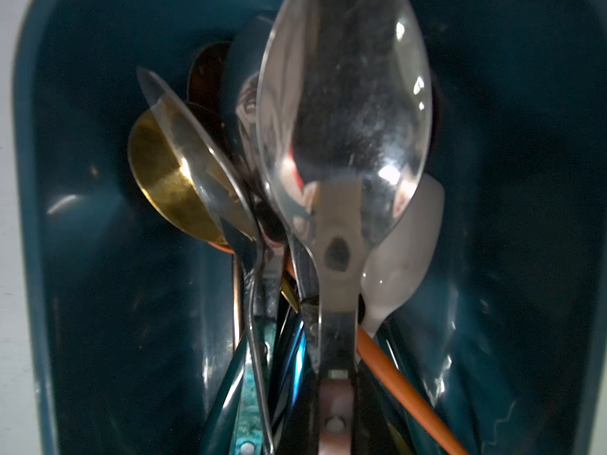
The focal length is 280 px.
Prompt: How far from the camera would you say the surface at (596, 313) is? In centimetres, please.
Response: 7.1 centimetres.

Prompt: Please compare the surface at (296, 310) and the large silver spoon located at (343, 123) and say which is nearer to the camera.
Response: The large silver spoon located at (343, 123).

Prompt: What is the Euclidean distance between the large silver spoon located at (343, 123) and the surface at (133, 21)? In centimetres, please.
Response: 6.6 centimetres.

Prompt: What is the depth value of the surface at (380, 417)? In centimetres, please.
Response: 7.0 centimetres.

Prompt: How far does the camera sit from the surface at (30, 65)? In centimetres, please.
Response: 7.5 centimetres.

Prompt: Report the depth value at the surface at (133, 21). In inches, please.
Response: 3.3 inches.

